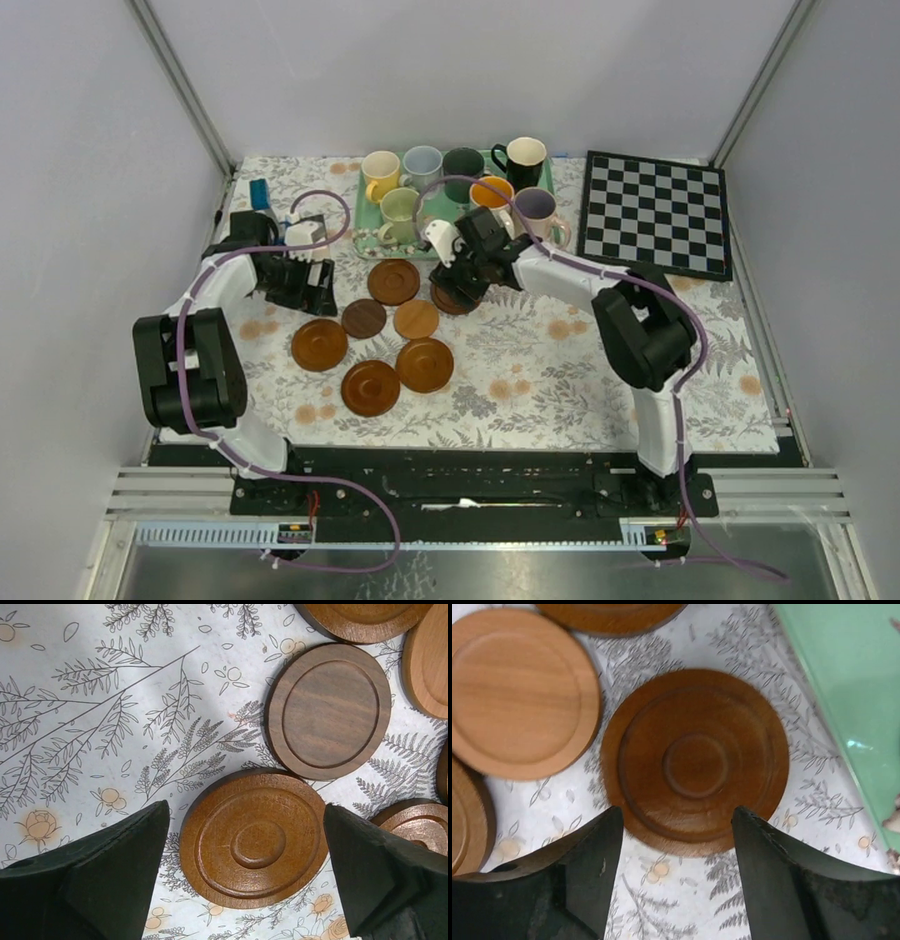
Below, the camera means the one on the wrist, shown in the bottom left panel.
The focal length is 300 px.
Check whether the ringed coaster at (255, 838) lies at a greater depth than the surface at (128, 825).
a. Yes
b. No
a

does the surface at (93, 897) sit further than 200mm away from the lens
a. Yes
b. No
b

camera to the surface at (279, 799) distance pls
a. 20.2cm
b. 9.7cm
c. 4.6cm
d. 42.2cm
a

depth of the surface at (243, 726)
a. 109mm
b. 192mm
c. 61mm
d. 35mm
b

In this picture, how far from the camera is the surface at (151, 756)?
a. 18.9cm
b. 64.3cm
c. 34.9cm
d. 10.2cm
a

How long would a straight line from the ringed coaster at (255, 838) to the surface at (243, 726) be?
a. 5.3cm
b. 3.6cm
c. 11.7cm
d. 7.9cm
d

